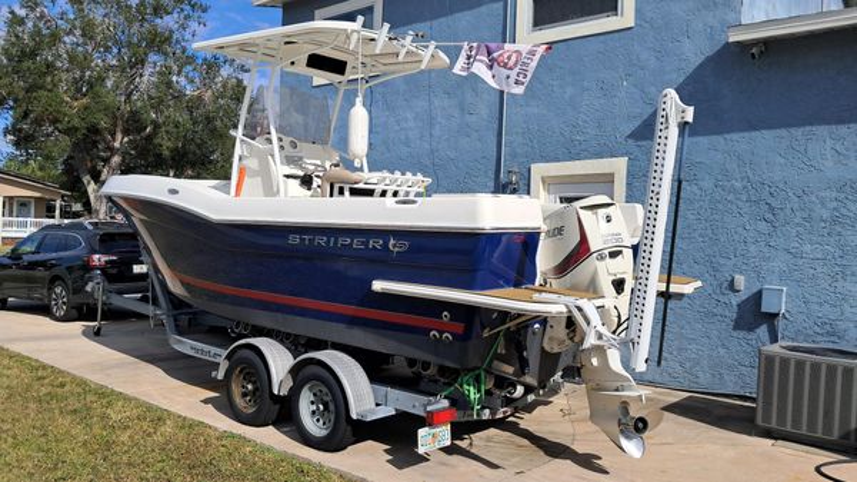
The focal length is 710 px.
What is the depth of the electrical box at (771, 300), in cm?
687.5
